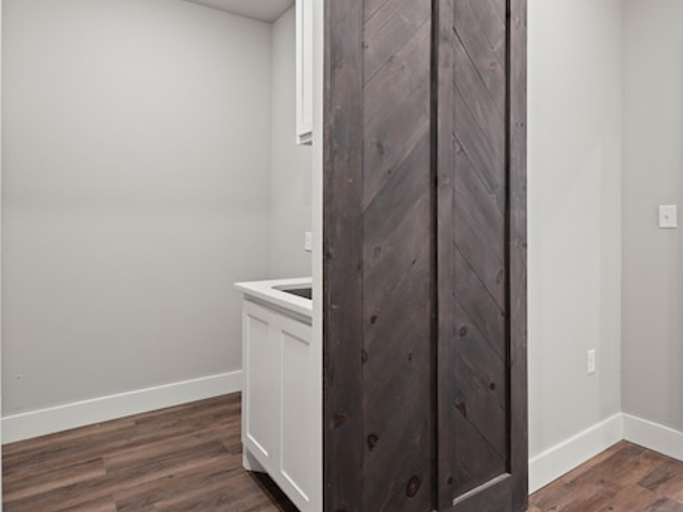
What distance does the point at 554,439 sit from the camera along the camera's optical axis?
7.20 feet

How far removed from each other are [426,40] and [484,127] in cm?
42

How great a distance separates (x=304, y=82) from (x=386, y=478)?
1.70 meters

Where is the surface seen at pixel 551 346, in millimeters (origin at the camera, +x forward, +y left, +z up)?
(2177, -1018, -435)

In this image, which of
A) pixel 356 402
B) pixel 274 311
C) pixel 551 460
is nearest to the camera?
pixel 356 402

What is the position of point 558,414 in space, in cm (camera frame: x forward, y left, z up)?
(221, -106, -77)

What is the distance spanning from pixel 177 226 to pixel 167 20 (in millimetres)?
1410

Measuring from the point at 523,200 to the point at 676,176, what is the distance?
1097 mm

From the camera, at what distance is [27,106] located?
2.39m

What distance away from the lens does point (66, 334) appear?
2.57 meters

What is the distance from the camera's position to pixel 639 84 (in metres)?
2.46

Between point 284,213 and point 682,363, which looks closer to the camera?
point 682,363

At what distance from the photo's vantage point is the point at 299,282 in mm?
2205

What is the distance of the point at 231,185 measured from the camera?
3.17 m

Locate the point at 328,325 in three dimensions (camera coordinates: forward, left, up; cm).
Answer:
(131, 4, -21)

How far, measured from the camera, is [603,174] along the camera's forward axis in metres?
2.43

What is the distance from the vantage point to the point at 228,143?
3.12 m

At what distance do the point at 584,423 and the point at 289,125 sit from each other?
255 centimetres

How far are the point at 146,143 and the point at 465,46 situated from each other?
2115 mm

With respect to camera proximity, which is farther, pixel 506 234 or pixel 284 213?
pixel 284 213

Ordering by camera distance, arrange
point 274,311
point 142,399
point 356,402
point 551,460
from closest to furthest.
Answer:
point 356,402 → point 274,311 → point 551,460 → point 142,399

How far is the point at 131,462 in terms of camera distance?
2.23 meters

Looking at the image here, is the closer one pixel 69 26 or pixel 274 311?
pixel 274 311
